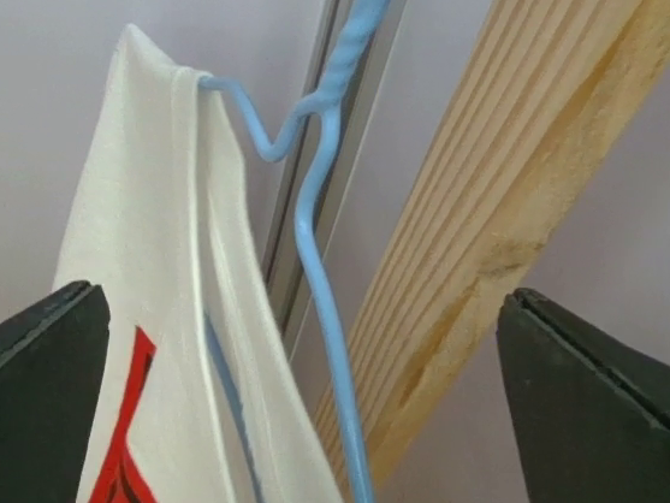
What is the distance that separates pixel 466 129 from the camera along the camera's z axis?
0.684ft

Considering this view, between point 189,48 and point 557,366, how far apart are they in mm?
324

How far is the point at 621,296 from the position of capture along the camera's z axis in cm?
25.5

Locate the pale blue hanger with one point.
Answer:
(307,219)

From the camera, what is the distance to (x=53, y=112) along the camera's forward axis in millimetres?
405

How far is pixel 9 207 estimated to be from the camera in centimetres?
45.0

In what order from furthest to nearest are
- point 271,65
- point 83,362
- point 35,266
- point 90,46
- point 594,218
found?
1. point 35,266
2. point 271,65
3. point 90,46
4. point 594,218
5. point 83,362

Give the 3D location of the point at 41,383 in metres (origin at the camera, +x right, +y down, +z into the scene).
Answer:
(-0.044, 0.020, 0.115)

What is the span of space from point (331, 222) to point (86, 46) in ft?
0.62

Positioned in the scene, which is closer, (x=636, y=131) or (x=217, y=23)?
(x=636, y=131)

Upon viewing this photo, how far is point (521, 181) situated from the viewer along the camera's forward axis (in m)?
0.18

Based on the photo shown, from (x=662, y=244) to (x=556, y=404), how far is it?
136 mm

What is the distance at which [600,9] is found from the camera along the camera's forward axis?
0.15 metres

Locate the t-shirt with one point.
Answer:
[171,400]

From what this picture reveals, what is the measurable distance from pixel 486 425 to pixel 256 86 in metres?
0.22

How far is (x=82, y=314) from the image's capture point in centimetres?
13.5

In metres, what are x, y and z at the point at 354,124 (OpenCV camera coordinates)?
(0.010, -0.071, 0.431)

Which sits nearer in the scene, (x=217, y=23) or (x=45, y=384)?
(x=45, y=384)

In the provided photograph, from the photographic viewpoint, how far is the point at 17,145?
0.42 metres
